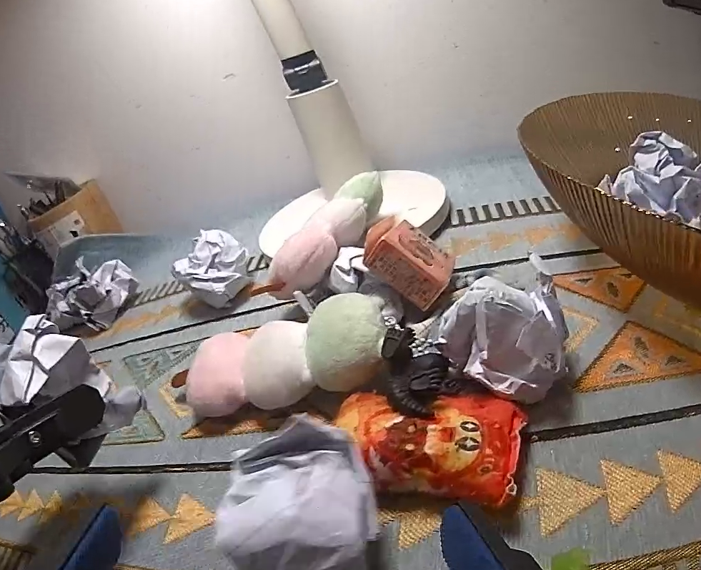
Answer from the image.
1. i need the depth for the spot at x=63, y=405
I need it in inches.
5.5 inches
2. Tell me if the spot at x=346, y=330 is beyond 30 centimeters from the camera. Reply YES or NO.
NO
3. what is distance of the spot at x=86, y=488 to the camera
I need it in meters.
0.199 meters
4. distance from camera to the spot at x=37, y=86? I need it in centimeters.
39.0 centimeters
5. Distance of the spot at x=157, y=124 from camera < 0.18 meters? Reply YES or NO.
NO
